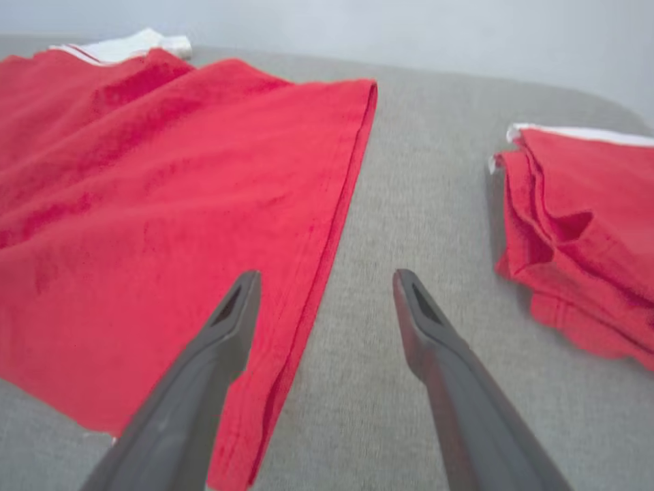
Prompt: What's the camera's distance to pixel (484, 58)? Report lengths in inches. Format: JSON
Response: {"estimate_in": 18.9}

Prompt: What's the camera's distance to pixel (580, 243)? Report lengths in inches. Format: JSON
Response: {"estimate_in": 6.3}

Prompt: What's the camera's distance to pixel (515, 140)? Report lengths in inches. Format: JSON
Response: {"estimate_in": 9.5}

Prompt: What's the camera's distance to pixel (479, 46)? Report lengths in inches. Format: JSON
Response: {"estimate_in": 18.4}

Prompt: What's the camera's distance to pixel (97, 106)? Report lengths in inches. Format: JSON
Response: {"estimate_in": 11.2}

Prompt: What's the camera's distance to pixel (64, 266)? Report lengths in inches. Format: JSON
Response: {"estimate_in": 8.4}

